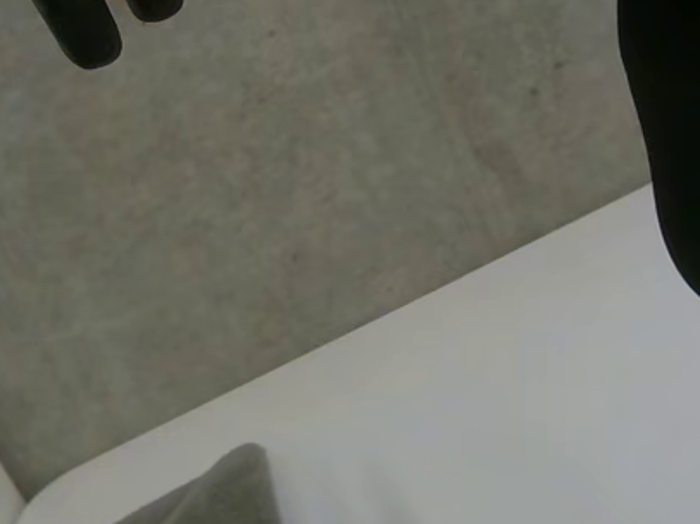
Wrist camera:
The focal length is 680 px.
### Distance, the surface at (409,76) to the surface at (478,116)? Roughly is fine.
9 cm

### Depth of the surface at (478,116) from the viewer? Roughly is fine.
72 cm

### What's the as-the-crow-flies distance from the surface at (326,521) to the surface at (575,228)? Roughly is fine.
44 cm

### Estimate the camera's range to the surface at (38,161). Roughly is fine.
65 cm

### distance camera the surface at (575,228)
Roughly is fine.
73 cm

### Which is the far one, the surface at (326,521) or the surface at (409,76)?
The surface at (409,76)

